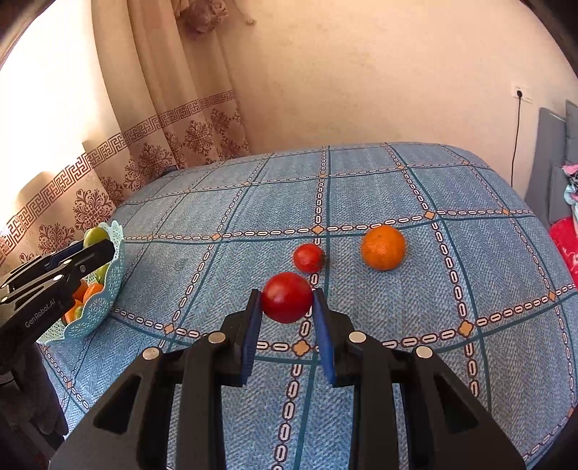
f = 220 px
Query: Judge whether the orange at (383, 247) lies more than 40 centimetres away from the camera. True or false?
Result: False
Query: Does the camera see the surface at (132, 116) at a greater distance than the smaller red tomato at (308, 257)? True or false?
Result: True
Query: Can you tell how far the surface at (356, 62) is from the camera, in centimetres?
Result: Approximately 70.2 centimetres
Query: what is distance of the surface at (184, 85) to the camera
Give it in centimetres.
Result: Approximately 57.3 centimetres
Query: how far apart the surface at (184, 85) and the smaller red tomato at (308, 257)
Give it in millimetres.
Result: Approximately 763 millimetres
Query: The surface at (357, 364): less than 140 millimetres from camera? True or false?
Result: True
